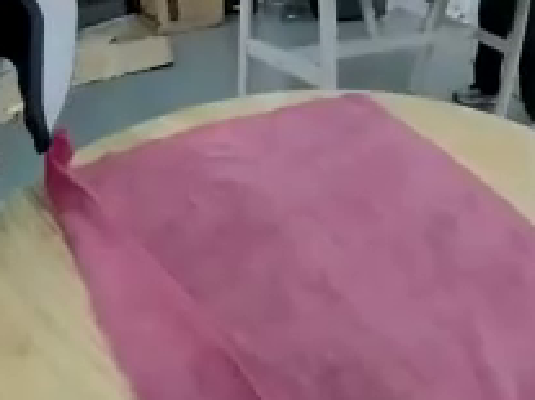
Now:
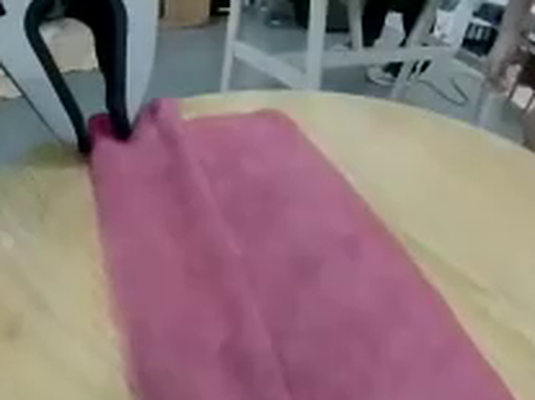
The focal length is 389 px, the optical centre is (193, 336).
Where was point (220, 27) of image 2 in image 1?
[234, 26]
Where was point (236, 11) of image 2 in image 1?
[247, 9]
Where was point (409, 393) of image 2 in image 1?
[408, 396]
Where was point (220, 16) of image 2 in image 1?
[233, 15]
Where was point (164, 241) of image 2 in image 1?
[165, 254]
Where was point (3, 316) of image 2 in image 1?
[17, 334]
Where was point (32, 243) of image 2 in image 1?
[42, 263]
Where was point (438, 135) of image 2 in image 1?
[445, 124]
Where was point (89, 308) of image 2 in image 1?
[95, 324]
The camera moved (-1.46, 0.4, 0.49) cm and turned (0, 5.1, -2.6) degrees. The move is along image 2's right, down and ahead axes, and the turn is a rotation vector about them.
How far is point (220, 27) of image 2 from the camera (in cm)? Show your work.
Match in image 1: (234, 26)
Lens distortion: too large to triangulate
Depth by eye ≈ 191.2 cm
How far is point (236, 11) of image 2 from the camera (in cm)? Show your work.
Match in image 1: (247, 9)
Lens distortion: too large to triangulate
Depth by eye ≈ 84.4 cm
